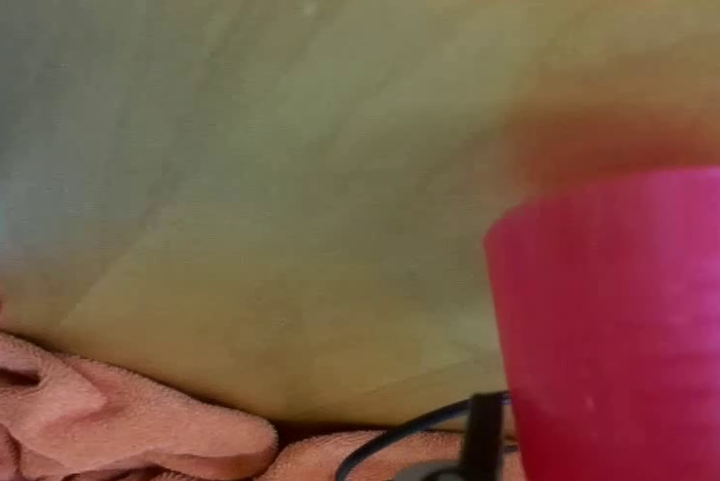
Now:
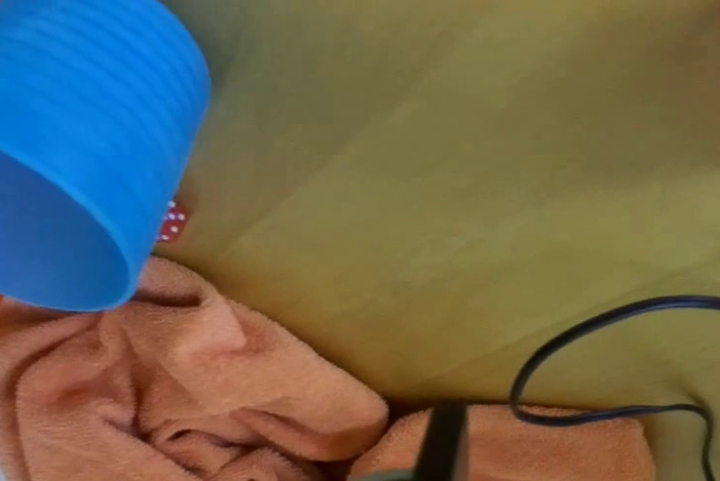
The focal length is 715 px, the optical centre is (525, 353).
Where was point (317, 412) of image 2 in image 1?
[198, 449]
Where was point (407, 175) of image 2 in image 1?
[192, 280]
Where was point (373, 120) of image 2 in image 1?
[131, 242]
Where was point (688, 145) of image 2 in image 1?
[461, 265]
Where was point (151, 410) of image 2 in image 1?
[27, 468]
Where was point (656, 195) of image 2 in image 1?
[449, 299]
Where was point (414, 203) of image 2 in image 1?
[213, 299]
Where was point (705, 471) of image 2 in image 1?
hidden
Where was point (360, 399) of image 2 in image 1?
[242, 433]
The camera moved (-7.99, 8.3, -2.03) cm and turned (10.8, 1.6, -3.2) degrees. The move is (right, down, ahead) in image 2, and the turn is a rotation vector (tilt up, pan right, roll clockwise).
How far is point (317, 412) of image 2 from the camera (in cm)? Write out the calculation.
Match in image 1: (198, 449)
Lens distortion: small
With the camera's turn undone = (198, 449) rotated by (-10.8, -1.6, 3.2) degrees = (150, 573)
Shift in x = 150 - 317 = -167 px
Pixels from centre = 150 - 525 = -375 px
Depth = (focal length * move right - pixels from centre * move ahead) / shift = (715 * (-7.99) - (-375) * (-2.03)) / (-167) = (-5712.85 - 761.25) / (-167) = -6474.1 / (-167) = 38.8 cm
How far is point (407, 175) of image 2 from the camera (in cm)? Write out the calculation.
Match in image 1: (192, 280)
Lens distortion: small
With the camera's turn undone = (192, 280) rotated by (-10.8, -1.6, 3.2) degrees = (170, 396)
Shift in x = 170 - 407 = -237 px
Pixels from centre = 170 - 525 = -355 px
Depth = (focal length * move right - pixels from centre * move ahead) / shift = (715 * (-7.99) - (-355) * (-2.03)) / (-237) = (-5712.85 - 720.65) / (-237) = -6433.5 / (-237) = 27.1 cm
